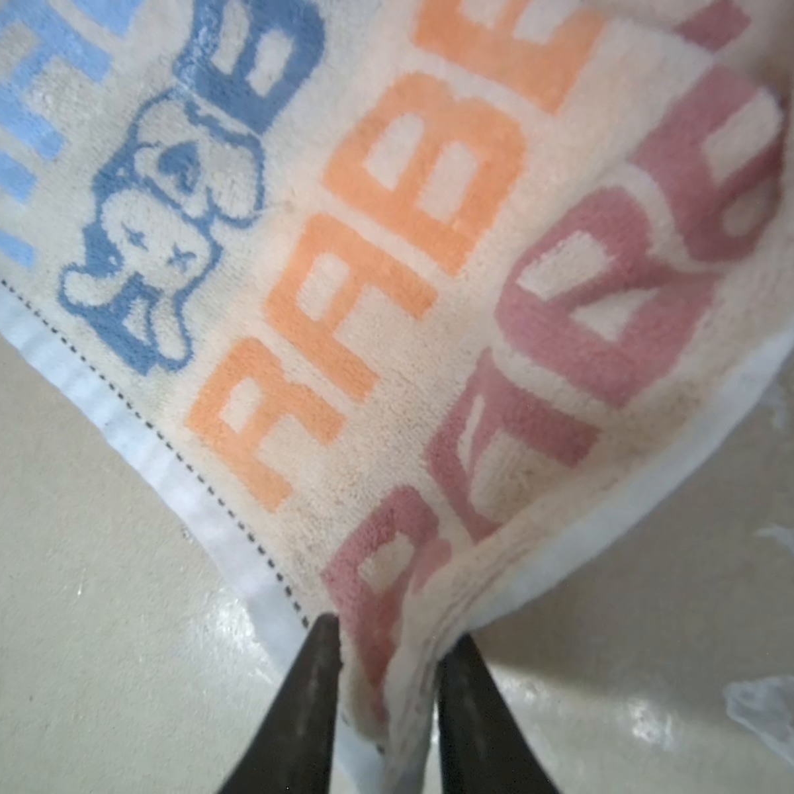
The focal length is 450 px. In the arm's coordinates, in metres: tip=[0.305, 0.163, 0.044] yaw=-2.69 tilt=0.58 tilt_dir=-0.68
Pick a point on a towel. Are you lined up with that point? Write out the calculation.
Towel: pixel (411, 263)
Going straight down, the gripper lands at: (404, 608)
Error right in the image ≈ 0.003 m
Error up in the image ≈ 0.083 m
Image right, in the arm's axes = (cos(yaw), sin(yaw)) = (cos(-2.69), sin(-2.69)) = (-0.900, -0.436)
Image up, in the arm's axes = (-sin(yaw), cos(yaw)) = (0.436, -0.900)
Move = error right · image right + error up · image up = 0.003 · (-0.900, -0.436) + 0.083 · (0.436, -0.900) = (0.033, -0.076) m
Target = tip + move = (0.305, 0.163) + (0.033, -0.076) = (0.338, 0.087) m
Length of the move = √(0.033² + (-0.076)²) = 0.083 m
Lined up (within 0.02 m)? 0.083 ≥ 0.02, so no
